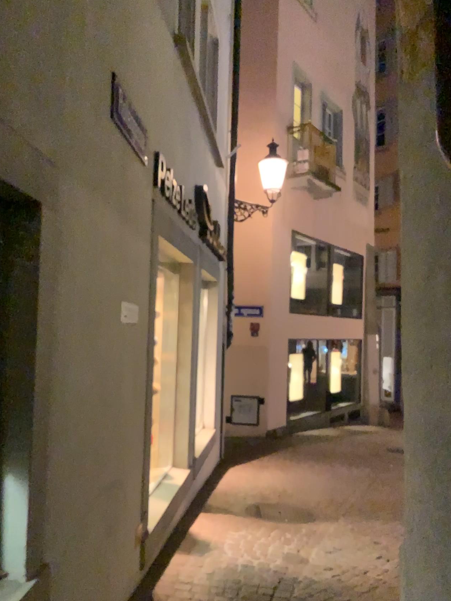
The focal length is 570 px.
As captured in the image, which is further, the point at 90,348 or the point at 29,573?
the point at 90,348

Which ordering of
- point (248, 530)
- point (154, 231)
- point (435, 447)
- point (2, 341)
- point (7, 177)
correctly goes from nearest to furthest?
point (7, 177) < point (2, 341) < point (435, 447) < point (154, 231) < point (248, 530)

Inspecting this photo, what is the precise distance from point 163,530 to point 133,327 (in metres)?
1.77

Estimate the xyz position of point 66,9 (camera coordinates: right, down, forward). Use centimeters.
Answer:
(-53, -97, 192)

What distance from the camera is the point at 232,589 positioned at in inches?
133

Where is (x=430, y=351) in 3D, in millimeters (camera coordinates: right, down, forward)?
(829, 208, 2336)

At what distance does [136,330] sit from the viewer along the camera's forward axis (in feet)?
10.4

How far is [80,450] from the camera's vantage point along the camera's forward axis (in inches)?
89.6

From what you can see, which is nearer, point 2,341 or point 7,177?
point 7,177

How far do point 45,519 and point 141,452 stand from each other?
158 cm

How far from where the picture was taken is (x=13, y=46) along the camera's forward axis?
154 cm

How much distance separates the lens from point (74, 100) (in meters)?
2.06

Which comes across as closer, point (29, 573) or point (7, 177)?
point (7, 177)

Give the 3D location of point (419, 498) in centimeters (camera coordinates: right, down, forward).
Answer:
(77, 78, 227)

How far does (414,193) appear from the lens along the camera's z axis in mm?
2454

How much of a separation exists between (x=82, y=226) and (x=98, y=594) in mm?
1613

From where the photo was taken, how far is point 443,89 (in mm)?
1964

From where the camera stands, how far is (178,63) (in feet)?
14.1

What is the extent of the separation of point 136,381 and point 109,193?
1.14 m

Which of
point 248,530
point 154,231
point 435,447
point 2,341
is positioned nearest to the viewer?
point 2,341

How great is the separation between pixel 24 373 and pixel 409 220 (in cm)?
166

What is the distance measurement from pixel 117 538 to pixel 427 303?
1.85 m

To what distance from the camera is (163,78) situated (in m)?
3.85
